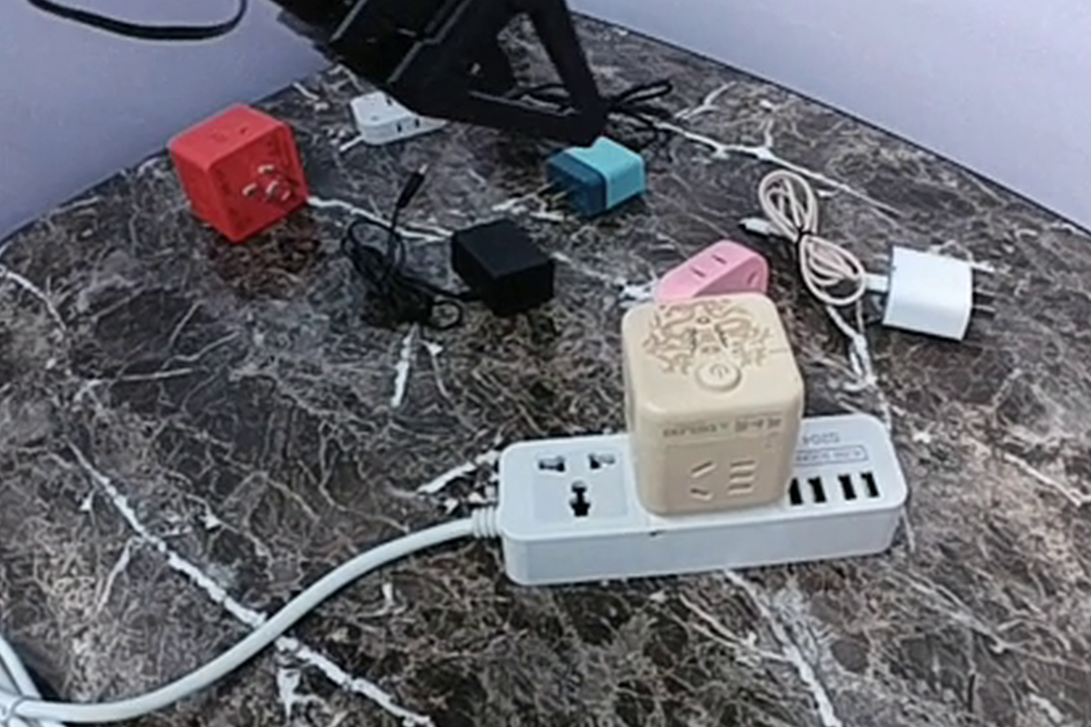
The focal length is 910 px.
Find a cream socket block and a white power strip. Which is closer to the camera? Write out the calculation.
Cream socket block: pixel (712, 367), depth ≈ 28.8 cm
White power strip: pixel (578, 525), depth ≈ 33.1 cm
Depths: 28.8 < 33.1
Closer to the camera: cream socket block
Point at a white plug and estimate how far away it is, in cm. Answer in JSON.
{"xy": [378, 130], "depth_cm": 60.2}
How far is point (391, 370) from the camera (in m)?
0.45
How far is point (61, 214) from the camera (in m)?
0.61
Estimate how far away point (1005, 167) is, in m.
0.51
